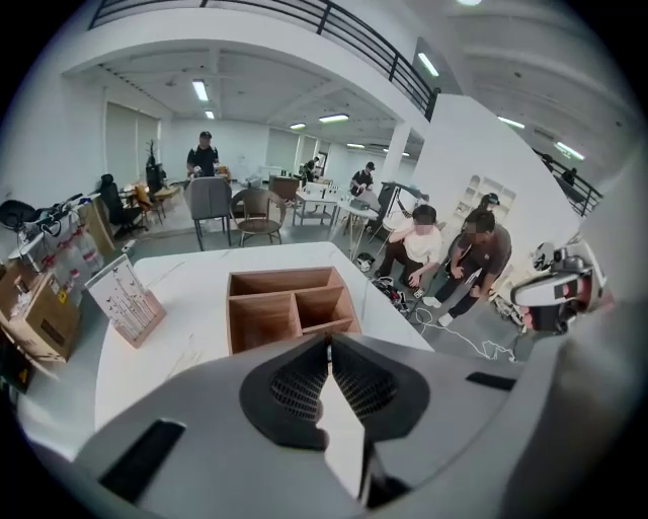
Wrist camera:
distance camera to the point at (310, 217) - 2.71 m.
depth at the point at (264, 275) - 0.25 m.
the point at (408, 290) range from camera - 1.75 m.
